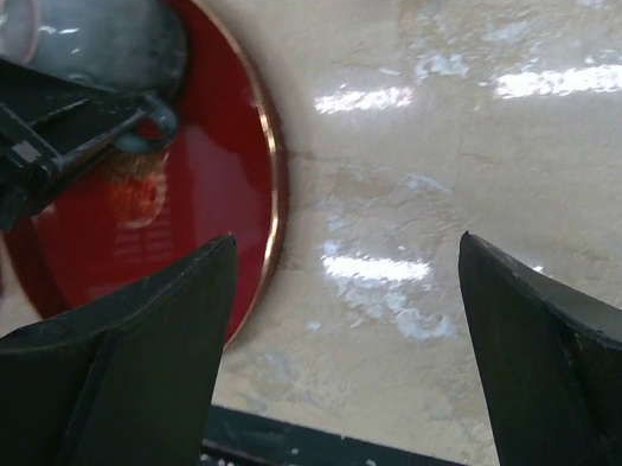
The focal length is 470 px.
With 12 o'clock as straight ahead, which is closer to the direction of the grey cup for a viewer at the camera looking where it looks: 9 o'clock or 3 o'clock? Answer in JSON.
=> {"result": "9 o'clock"}
To nudge the grey cup with the gripper, which way should the gripper head, right or left, from the camera's view? Answer in JSON.
=> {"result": "left"}
